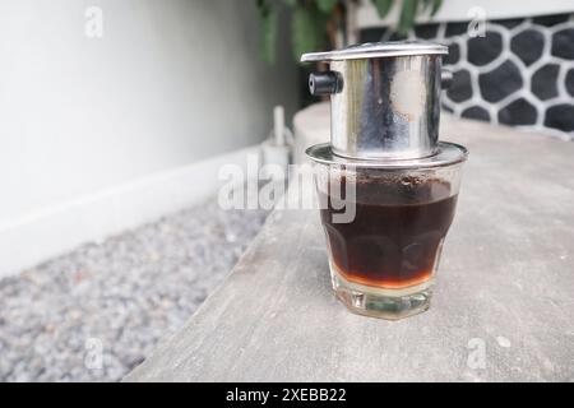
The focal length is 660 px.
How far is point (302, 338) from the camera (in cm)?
36.4
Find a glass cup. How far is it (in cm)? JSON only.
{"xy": [385, 232], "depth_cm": 37.0}
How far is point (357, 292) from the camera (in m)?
0.38
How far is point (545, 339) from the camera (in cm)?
35.5
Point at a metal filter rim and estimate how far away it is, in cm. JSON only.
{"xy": [425, 162], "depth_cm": 34.7}
